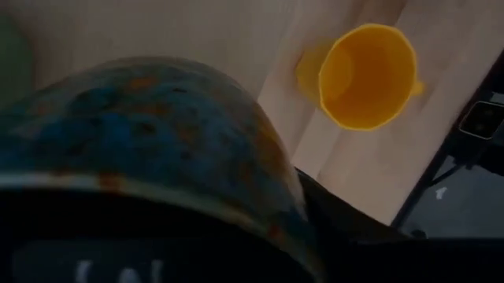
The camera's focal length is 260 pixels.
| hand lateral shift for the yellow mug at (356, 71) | Right by 10.8 centimeters. |
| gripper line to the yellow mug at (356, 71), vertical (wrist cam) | Up by 3.4 centimeters. |
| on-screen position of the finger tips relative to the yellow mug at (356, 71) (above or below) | Below. |
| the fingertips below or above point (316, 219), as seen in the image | Above. |
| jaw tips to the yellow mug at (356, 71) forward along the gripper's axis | 21.0 centimeters. |
